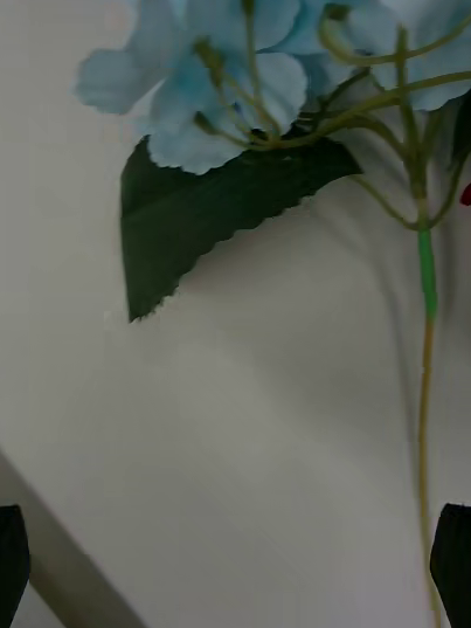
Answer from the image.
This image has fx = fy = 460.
> The surface at x=310, y=491 closer than 0.3 m to the lens? True or false?
True.
> Distance between the surface at x=2, y=41 and the surface at x=351, y=461 please
Answer in a sentence.
The distance from the surface at x=2, y=41 to the surface at x=351, y=461 is 0.224 m.
> please estimate depth for the surface at x=90, y=144
Answer in a sentence.
In this image, the depth of the surface at x=90, y=144 is roughly 0.182 m.
> What's the range from the camera to the surface at x=351, y=461? Answer in a sentence.
The camera sees the surface at x=351, y=461 at a depth of 0.195 m.
> Please tell me the depth of the surface at x=2, y=41 as seen from the camera. Answer in a sentence.
The camera is separated from the surface at x=2, y=41 by 0.178 m.
> If you measured from the camera, how much farther would the surface at x=55, y=481 be than the surface at x=378, y=404? Answer in a sentence.
Taking the surface at x=378, y=404 as the reference, the surface at x=55, y=481 is farther away by 0.043 m.
> what depth is the surface at x=116, y=335 at
Answer in a sentence.
The camera's distance to the surface at x=116, y=335 comes out to 0.201 m.
